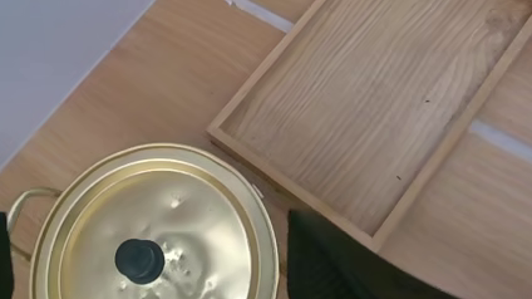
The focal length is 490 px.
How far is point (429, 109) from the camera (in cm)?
38.6
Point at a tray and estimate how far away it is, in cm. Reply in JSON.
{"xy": [392, 78], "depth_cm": 40.4}
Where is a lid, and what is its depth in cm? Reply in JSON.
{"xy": [191, 293], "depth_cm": 30.6}
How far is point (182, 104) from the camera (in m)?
0.449
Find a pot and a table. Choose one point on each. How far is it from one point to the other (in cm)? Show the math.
Pot: at (45, 293), depth ≈ 32.9 cm
Table: at (530, 186), depth ≈ 35.3 cm
Gap in the image plane ≈ 35.3 cm
Depth gap = 35.3 - 32.9 = 2.4 cm
Total distance = sqrt(gap in the image plane^2 + depth gap^2) = sqrt(35.3^2 + 2.4^2) = 35.4 cm
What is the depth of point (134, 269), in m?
0.294
